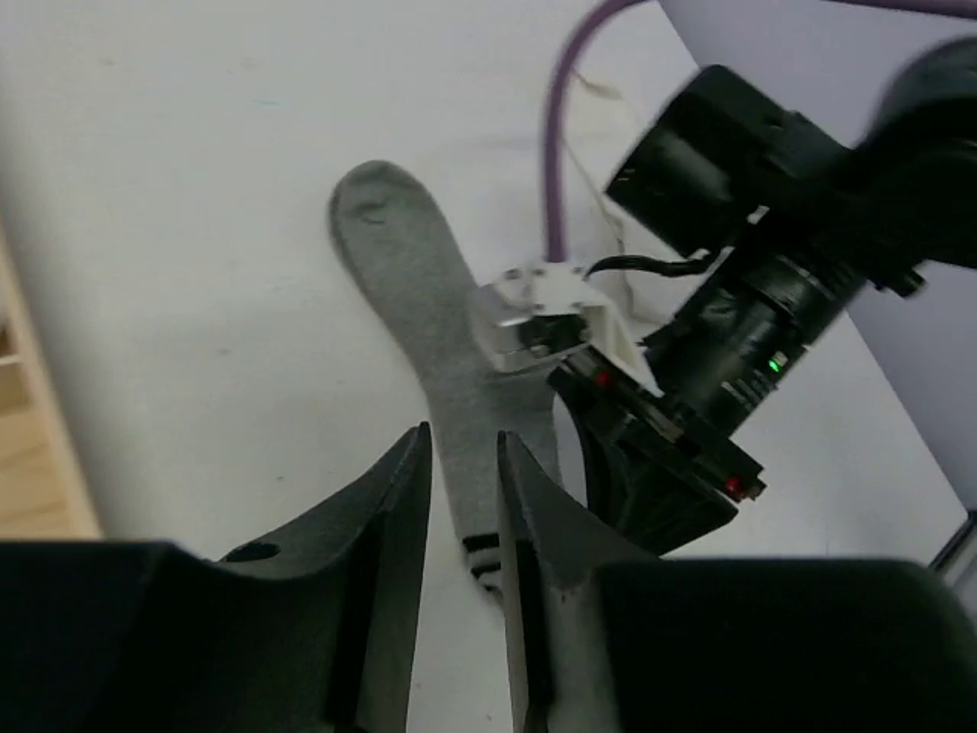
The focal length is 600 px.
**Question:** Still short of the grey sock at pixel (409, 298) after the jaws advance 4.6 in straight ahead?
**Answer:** yes

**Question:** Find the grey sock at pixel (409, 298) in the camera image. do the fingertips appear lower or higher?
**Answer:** lower

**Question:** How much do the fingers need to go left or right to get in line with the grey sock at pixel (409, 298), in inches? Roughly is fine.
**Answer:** 2 in to the left

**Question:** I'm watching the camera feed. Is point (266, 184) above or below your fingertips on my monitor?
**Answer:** above

